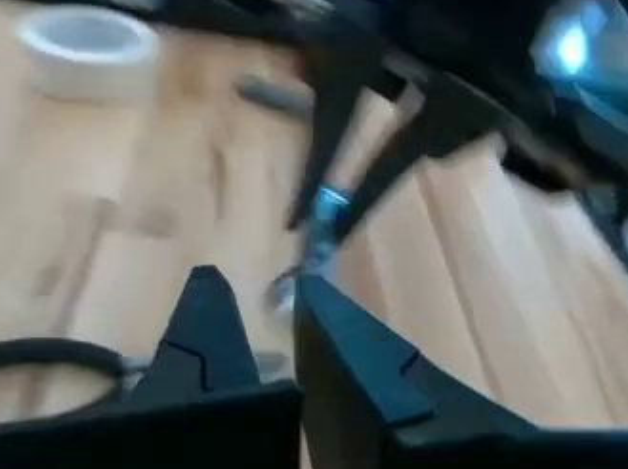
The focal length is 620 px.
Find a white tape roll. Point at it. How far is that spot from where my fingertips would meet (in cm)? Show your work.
Where the fingertips would meet: at (306, 310), depth ~ 11.0 cm
White tape roll: at (88, 75), depth ~ 48.7 cm
Ahead = object depth - fingertip depth = 48.7 - 11.0 = 37.7 cm
Right of the fingertips ~ -13.7 cm
Down from the fingertips ~ -12.0 cm
Distance = sqrt(ahead**2 + right**2 + down**2) = sqrt(37.7**2 + (-13.7)**2 + (-12.0)**2) = 41.9 cm
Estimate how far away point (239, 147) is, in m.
0.49
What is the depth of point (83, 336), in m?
0.31
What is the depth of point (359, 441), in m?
0.07
